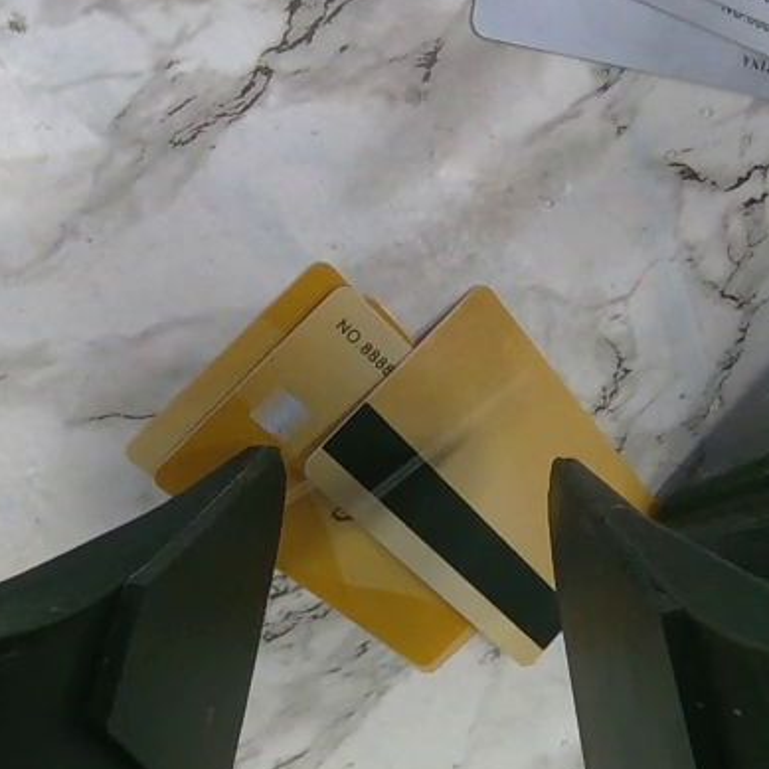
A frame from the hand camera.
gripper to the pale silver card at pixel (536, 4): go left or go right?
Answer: Right.
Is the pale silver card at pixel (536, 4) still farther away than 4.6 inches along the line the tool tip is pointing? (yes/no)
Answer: No.
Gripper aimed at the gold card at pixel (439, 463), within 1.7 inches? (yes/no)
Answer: Yes.
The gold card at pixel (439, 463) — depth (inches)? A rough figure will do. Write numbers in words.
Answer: Seven inches.
